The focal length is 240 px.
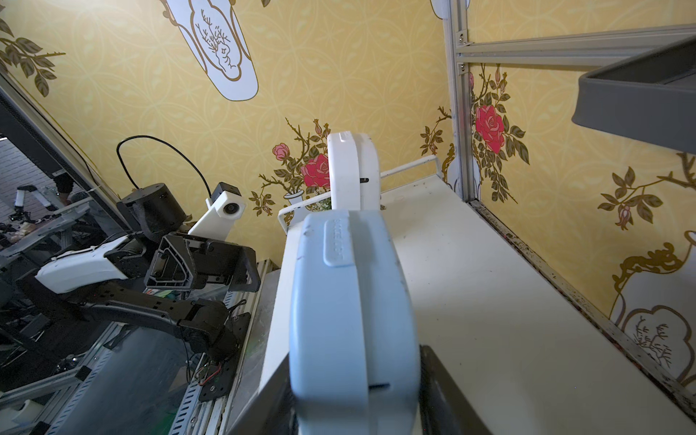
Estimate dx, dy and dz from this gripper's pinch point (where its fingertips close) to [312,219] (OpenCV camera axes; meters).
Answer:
(-0.018, -0.050, 0.006)

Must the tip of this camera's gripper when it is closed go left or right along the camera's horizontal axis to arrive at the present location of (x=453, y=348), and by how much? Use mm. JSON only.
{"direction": "right", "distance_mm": 58}

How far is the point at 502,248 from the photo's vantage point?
0.640 feet

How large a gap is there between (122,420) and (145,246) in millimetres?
470

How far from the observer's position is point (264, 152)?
707mm

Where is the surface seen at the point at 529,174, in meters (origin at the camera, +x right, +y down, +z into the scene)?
(0.391, -0.093, 0.550)

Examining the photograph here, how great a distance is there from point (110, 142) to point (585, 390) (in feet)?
3.073

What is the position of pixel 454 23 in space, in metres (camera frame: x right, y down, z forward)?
(0.242, -0.447, 0.600)

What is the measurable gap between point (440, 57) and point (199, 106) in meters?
0.643

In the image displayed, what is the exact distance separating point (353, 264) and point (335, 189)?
0.114 metres

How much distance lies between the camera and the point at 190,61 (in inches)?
22.63

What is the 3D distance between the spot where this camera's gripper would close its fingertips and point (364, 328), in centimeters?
3.0

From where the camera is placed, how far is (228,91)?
0.618 m

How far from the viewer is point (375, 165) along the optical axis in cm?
19.1

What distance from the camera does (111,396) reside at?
612 millimetres

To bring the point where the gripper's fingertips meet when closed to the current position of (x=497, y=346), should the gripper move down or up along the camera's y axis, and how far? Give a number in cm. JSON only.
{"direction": "down", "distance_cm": 1.8}

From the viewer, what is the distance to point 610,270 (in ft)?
1.412

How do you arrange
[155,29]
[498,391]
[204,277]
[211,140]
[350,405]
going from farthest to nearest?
[211,140]
[155,29]
[204,277]
[498,391]
[350,405]

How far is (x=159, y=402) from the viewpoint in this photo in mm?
559

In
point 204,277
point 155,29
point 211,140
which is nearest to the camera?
point 204,277

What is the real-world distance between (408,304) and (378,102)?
0.697 meters

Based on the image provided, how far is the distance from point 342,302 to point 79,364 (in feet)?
3.699

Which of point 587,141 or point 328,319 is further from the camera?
point 587,141

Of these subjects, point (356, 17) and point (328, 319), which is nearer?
point (328, 319)

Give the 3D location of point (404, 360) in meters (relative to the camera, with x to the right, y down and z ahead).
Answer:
(0.014, 0.039, 0.073)

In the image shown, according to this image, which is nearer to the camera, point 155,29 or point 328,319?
point 328,319

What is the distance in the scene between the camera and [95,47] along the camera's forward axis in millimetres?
535
